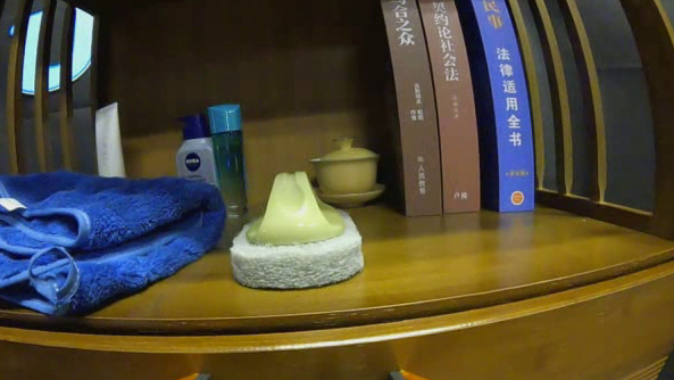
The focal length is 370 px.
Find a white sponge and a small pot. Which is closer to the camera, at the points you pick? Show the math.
White sponge: at (326, 261), depth ≈ 17.8 cm
Small pot: at (347, 167), depth ≈ 37.6 cm
Compare the depths: 17.8 < 37.6
Closer to the camera: white sponge
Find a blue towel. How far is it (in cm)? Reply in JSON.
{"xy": [84, 236], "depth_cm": 17.0}
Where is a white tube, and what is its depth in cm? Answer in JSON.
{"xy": [105, 122], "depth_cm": 38.3}
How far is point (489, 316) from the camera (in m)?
0.133
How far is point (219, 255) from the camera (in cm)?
25.4
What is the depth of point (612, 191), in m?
0.236
